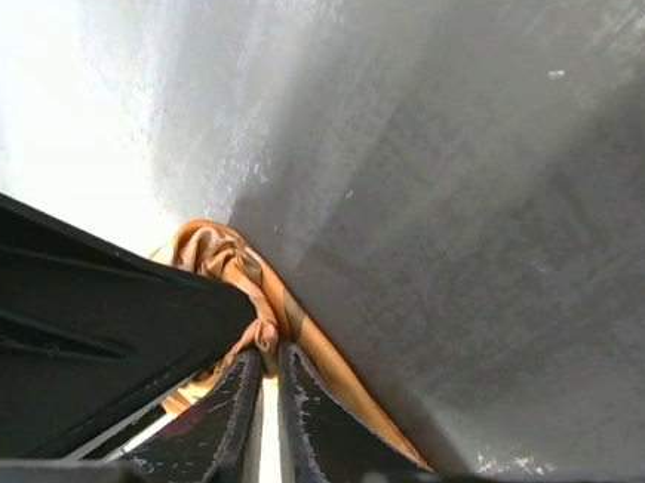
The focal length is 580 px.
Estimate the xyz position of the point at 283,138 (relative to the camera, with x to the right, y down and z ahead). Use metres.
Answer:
(-0.008, -0.021, 0.122)

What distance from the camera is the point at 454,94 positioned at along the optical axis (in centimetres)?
9.0

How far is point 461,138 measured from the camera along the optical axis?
0.304ft

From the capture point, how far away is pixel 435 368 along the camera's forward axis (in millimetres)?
116

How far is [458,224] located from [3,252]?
9.0 centimetres

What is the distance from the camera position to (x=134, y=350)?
0.118 metres

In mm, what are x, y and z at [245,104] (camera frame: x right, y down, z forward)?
(-17, -30, 127)

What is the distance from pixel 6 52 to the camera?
0.712 feet

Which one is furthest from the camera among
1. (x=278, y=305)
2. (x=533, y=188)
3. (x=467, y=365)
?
(x=278, y=305)

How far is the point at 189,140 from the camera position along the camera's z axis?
0.487 feet

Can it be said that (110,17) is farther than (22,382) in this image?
Yes

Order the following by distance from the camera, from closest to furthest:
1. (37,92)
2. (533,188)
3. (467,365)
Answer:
(533,188), (467,365), (37,92)

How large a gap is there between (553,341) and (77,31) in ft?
0.504

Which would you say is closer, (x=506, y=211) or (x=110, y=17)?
(x=506, y=211)

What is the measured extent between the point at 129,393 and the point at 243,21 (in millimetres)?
78

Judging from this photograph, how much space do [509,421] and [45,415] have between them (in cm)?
8.5

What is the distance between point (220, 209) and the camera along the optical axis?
0.151m

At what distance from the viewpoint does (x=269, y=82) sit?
11.9cm

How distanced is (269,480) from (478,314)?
119mm

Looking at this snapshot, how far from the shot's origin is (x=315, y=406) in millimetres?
98

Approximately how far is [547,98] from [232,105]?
7.2 centimetres

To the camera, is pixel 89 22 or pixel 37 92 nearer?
pixel 89 22

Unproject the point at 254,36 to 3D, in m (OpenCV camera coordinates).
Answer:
(-0.014, -0.041, 0.117)
